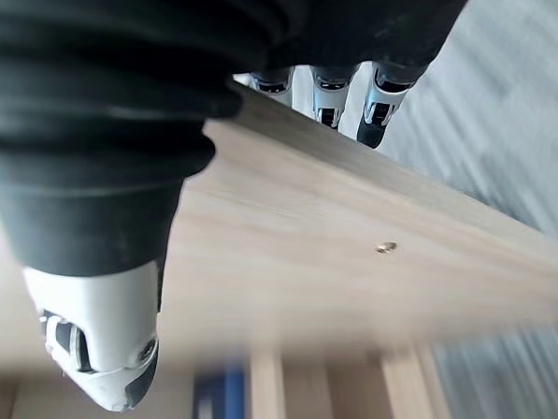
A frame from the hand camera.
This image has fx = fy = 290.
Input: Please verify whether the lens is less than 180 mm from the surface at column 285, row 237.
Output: Yes
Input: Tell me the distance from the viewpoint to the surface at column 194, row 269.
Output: 151 mm
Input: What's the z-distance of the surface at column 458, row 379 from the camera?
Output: 668 mm
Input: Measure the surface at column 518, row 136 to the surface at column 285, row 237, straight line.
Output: 790 mm
